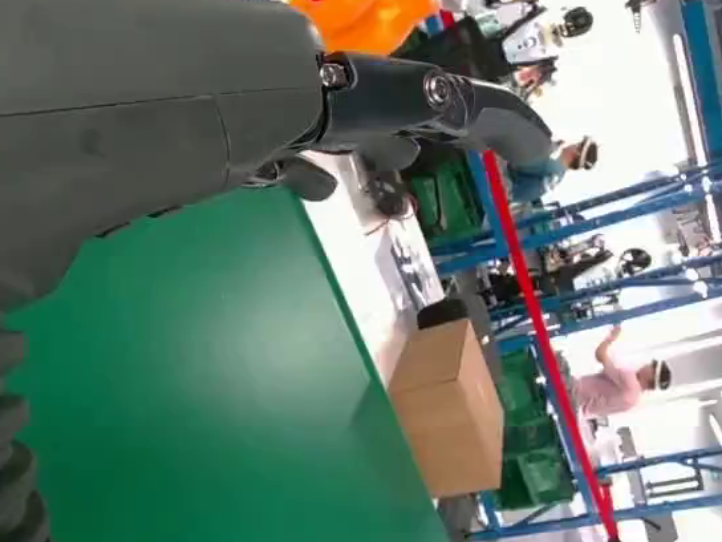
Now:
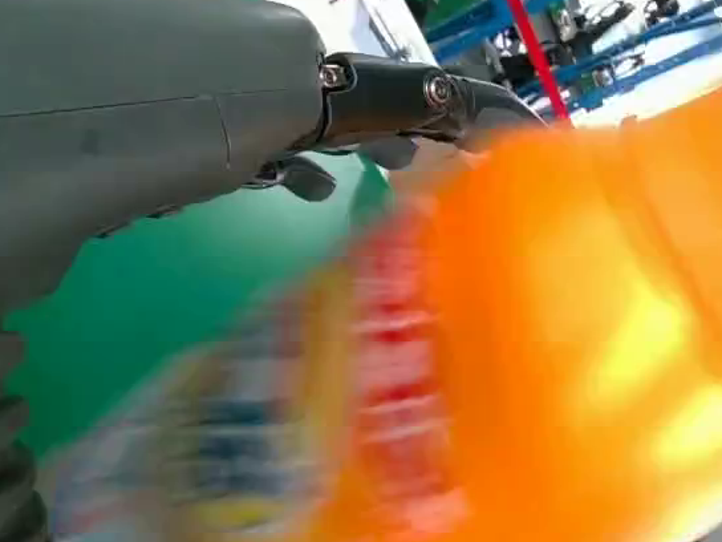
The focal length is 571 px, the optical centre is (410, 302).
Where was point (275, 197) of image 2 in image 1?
[292, 401]
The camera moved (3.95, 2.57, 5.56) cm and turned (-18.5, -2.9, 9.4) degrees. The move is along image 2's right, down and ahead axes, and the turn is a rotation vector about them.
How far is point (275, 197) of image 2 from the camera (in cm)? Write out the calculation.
In image 1: (292, 401)
Lens distortion: small
Without the rotation = (292, 401) rotated by (18.5, 2.9, -9.4) degrees = (325, 231)
Shift in x = 325 - 275 = 50 px
Pixels from centre = 325 - 410 = -85 px
Depth = (focal length * move right - pixels from centre * move ahead) / shift = (571 * 3.95 - (-85) * 5.56) / 50 = (2255.45 - (-472.6)) / 50 = 2728.05 / 50 = 54.6 cm
